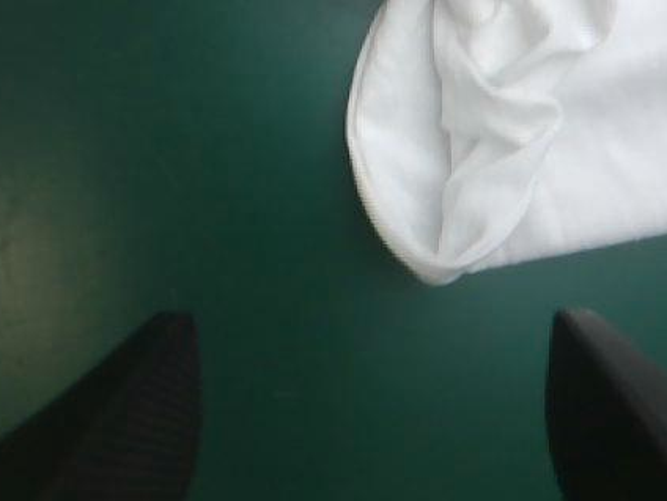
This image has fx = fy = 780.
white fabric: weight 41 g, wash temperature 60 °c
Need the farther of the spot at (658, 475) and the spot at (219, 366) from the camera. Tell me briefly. I'd go with the spot at (219, 366).
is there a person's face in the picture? no, there isn't
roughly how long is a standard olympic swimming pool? An olympic swimming pool is 50 metres long.
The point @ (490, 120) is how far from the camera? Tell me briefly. Somewhere near 24.3 cm.
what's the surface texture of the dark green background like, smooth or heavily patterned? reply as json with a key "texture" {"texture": "smooth"}
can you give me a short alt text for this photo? A crumpled piece of white fabric lies on a dark green surface between two dark gripper fingers.
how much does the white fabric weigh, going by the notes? The white fabric weighs 41 g.
